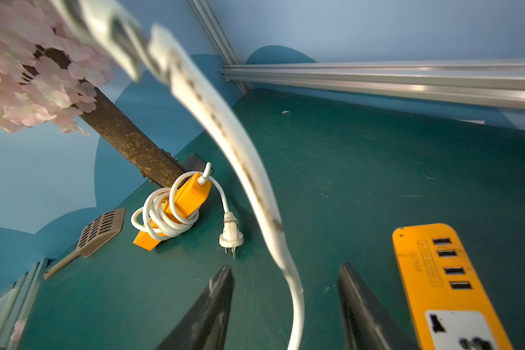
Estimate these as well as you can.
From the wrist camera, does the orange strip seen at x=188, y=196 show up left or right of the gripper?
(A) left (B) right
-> (A) left
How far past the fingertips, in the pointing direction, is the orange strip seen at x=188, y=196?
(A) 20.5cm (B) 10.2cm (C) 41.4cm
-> (A) 20.5cm
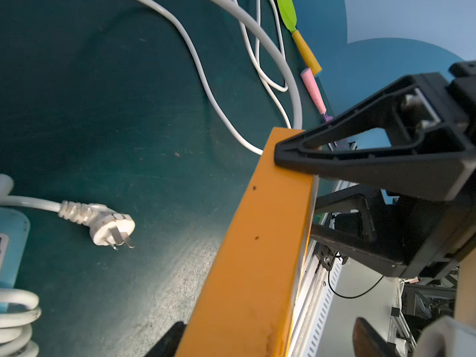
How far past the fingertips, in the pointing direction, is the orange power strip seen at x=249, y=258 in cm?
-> 1.2cm
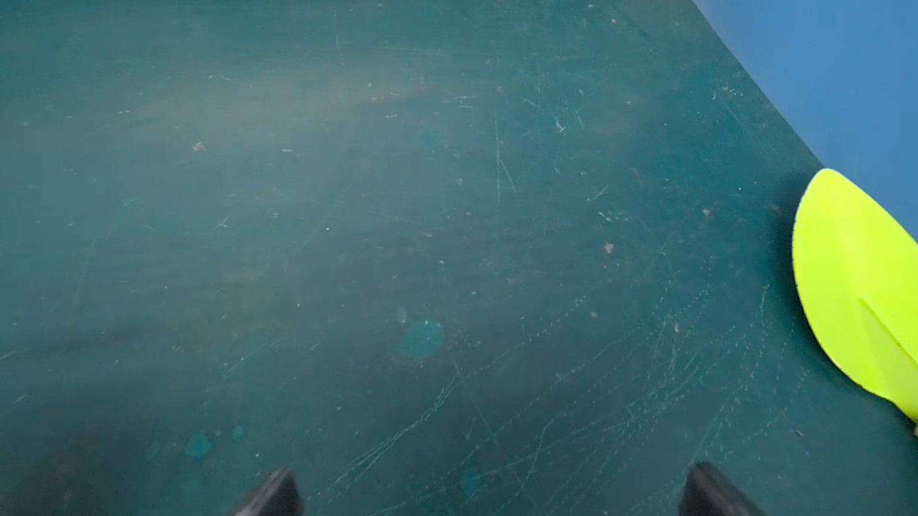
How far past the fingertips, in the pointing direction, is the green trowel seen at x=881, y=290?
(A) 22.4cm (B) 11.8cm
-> (B) 11.8cm
